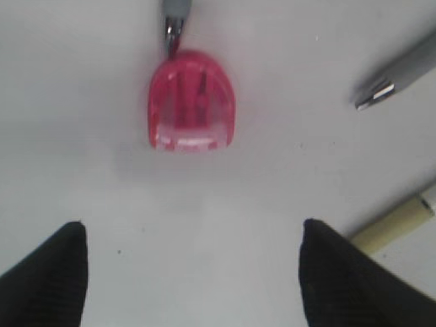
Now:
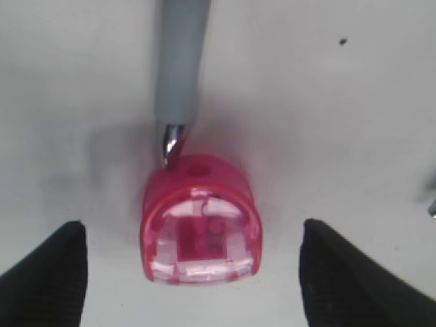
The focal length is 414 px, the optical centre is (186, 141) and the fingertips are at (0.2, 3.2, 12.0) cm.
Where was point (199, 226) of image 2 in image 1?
[190, 101]
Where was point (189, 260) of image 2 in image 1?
[181, 131]
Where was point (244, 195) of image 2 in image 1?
[223, 78]
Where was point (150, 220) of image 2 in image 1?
[155, 93]
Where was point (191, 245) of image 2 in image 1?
[183, 118]
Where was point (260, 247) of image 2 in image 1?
[233, 123]
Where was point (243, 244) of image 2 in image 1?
[221, 118]
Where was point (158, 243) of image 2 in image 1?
[160, 112]
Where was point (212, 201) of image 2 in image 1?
[200, 79]
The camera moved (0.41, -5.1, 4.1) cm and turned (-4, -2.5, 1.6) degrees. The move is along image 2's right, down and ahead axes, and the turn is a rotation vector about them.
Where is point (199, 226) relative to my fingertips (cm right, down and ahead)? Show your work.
In image 1: (190, 101)
Lens distortion: small
Corrected for the turn = (190, 101) rotated by (4, 2.5, -1.6) degrees = (207, 71)
Parallax in y = 71 - 226 = -155 px
Pixels from centre = 71 - 141 = -70 px
Depth = (focal length * move down - pixels from centre * move ahead) / parallax = (414 * (-5.1) - (-70) * 4.1) / (-155) = (-2111.4 - (-287)) / (-155) = -1824.4 / (-155) = 11.8 cm
Right of the camera = (x - centre x) * depth / focal length = (199 - 186) * 11.8 / 414 = 0.4 cm
Down from the camera = (y - centre y) * depth / focal length = (226 - 141) * 11.8 / 414 = 2.4 cm
Offset = (right, down, depth) - fingertips = (0.4, 2.4, 11.8) - (0.2, 3.2, 12.0) = (0.2, -0.8, -0.2) cm
Would the fingertips close on that exact spot? yes
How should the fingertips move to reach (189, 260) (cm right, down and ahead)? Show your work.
In image 1: (181, 131)
Lens distortion: small
Corrected for the turn = (181, 131) rotated by (4, 2.5, -1.6) degrees = (198, 102)
Parallax in y = 102 - 260 = -158 px
Pixels from centre = 102 - 141 = -39 px
Depth = (focal length * move down - pixels from centre * move ahead) / parallax = (414 * (-5.1) - (-39) * 4.1) / (-158) = (-2111.4 - (-159.9)) / (-158) = -1951.5 / (-158) = 12.4 cm
Right of the camera = (x - centre x) * depth / focal length = (189 - 186) * 12.4 / 414 = 0.1 cm
Down from the camera = (y - centre y) * depth / focal length = (260 - 141) * 12.4 / 414 = 3.6 cm
Offset = (right, down, depth) - fingertips = (0.1, 3.6, 12.4) - (0.2, 3.2, 12.0) = (-0.1, 0.4, 0.4) cm
Would the fingertips close on that exact spot? yes
